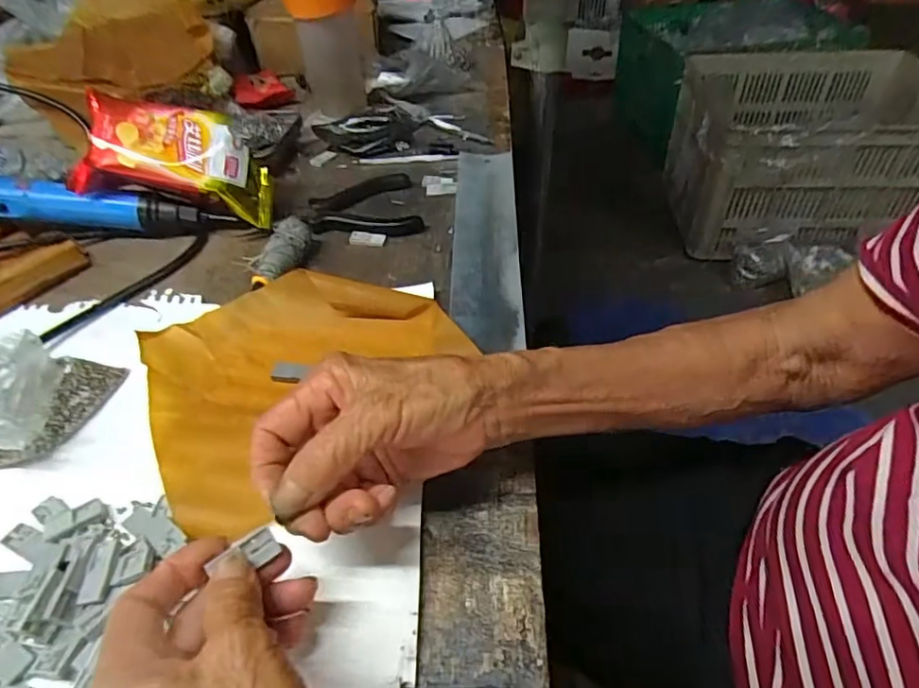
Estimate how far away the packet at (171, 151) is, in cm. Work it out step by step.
Edge pixels: (72, 168), (272, 207)
Actual size ≈ 16.7 cm
Size in the image = √((272 - 72)² + (207 - 168)²) = 204 px
Focal length ≈ 580 px
Distance = focal length · actual size / size in the image = 580 · 16.7 / 204 = 47.5 cm
